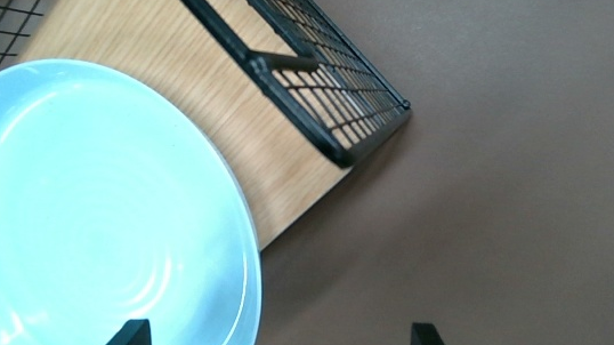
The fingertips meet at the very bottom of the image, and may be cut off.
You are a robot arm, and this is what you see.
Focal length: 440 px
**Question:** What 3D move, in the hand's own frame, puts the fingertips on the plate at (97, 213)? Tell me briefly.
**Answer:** Move 9.8 centimetres left, 3.2 centimetres up and 6.4 centimetres forward.

